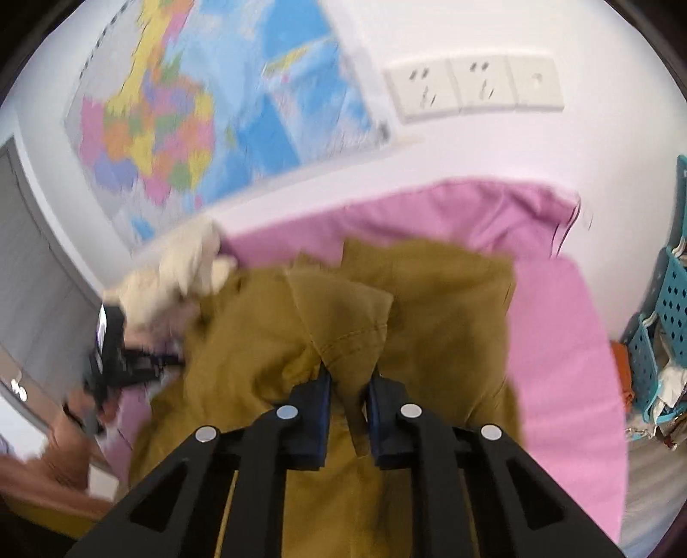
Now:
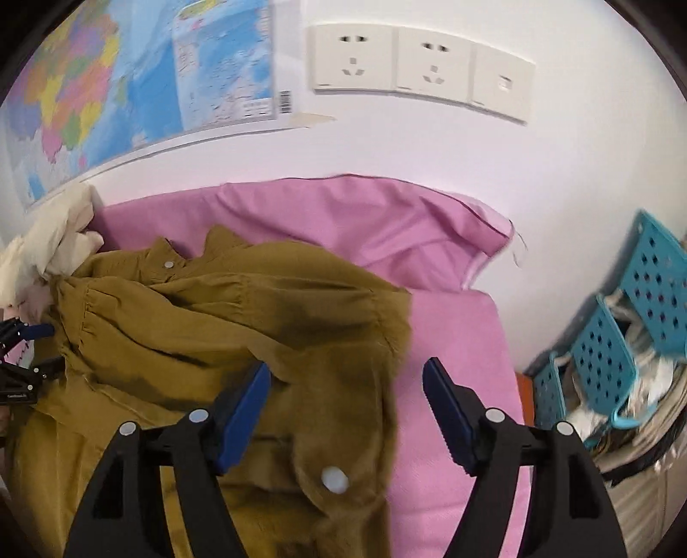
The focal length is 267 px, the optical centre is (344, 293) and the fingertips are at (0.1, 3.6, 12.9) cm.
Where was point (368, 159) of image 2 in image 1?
[458, 165]
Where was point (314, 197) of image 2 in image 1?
[425, 202]
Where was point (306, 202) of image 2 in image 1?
[419, 207]
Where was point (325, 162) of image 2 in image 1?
[426, 173]
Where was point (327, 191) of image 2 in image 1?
[434, 196]
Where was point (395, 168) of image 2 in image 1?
[479, 169]
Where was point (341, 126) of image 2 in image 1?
[431, 143]
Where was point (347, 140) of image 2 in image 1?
[439, 153]
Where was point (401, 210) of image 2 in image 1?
[492, 202]
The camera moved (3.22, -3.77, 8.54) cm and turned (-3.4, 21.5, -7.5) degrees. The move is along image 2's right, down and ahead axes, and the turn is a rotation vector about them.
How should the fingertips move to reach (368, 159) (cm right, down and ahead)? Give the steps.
Match in image 1: (458, 165)
Lens distortion: too large to triangulate
Estimated depth: about 29.2 cm
Right of the camera: about 3.0 cm
Down from the camera: about -16.2 cm
Offset = (right, down, depth) - fingertips = (3.0, -16.2, 29.2) - (0.1, 3.6, 12.9) = (2.9, -19.8, 16.3) cm
Between the fingers? no
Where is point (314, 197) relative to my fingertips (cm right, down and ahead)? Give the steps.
Match in image 1: (425, 202)
Lens distortion: too large to triangulate
Estimated depth: about 31.1 cm
Right of the camera: about -3.6 cm
Down from the camera: about -11.8 cm
Offset = (right, down, depth) - fingertips = (-3.6, -11.8, 31.1) - (0.1, 3.6, 12.9) = (-3.7, -15.4, 18.2) cm
Between the fingers? no
